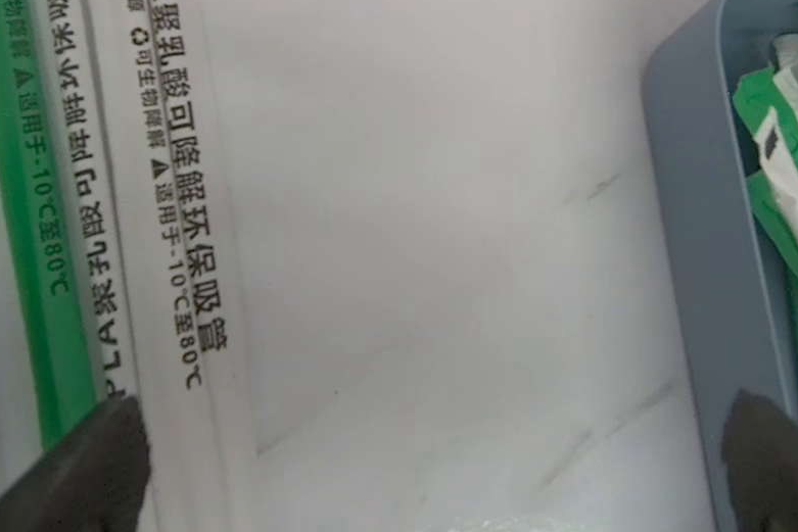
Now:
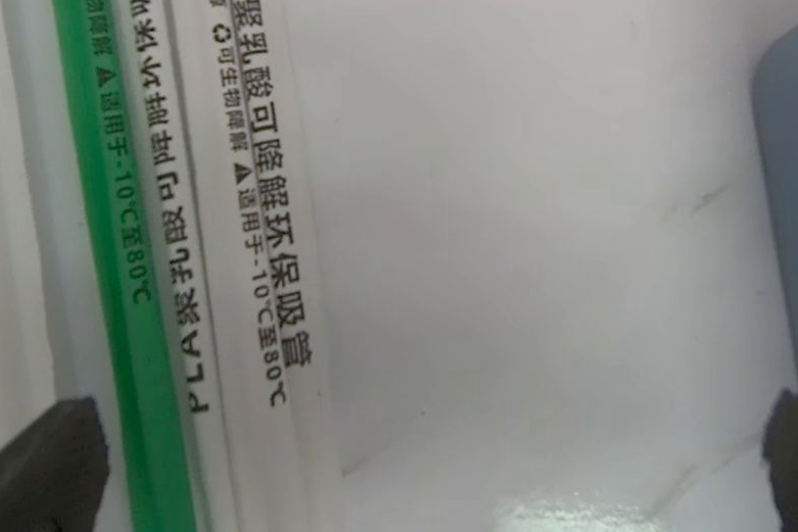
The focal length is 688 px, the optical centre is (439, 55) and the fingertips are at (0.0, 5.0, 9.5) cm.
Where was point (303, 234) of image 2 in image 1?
[220, 225]
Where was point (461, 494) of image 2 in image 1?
[370, 466]
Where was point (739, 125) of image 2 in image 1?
[631, 118]
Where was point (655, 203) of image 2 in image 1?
[553, 192]
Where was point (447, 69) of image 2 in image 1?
[358, 70]
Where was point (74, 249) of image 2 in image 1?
out of view
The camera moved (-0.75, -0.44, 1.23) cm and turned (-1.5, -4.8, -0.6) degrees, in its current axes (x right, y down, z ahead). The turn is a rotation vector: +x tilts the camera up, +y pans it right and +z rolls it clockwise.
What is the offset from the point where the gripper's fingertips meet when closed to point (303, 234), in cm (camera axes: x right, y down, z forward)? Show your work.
Same point in image 1: (220, 225)
Lens distortion: small
With the camera's turn undone = (220, 225) rotated by (1.5, 4.8, 0.6) degrees = (281, 200)
Shift in y = 200 - 234 = -34 px
Pixels from centre = 200 - 55 = 145 px
Depth = (focal length · move down - pixels from centre · move ahead) / shift = (688 · (-0.44) - 145 · 1.23) / (-34) = (-302.72 - 178.35) / (-34) = -481.07 / (-34) = 14.1 cm
Right of the camera ≈ -2.8 cm
Down from the camera ≈ 3.4 cm
Offset = (right, down, depth) - fingertips = (-2.8, 3.4, 14.1) - (0.0, 5.0, 9.5) = (-2.8, -1.6, 4.6) cm
Between the fingers? no
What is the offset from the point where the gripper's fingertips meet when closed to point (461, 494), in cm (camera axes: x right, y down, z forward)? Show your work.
Same point in image 1: (370, 466)
Lens distortion: small
With the camera's turn undone = (370, 466) rotated by (1.5, 4.8, 0.6) degrees = (424, 440)
Shift in y = 440 - 494 = -54 px
Pixels from centre = 440 - 55 = 385 px
Depth = (focal length · move down - pixels from centre · move ahead) / shift = (688 · (-0.44) - 385 · 1.23) / (-54) = (-302.72 - 473.55) / (-54) = -776.27 / (-54) = 14.4 cm
Right of the camera ≈ 0.5 cm
Down from the camera ≈ 8.6 cm
Offset = (right, down, depth) - fingertips = (0.5, 8.6, 14.4) - (0.0, 5.0, 9.5) = (0.5, 3.6, 4.9) cm
Between the fingers? no
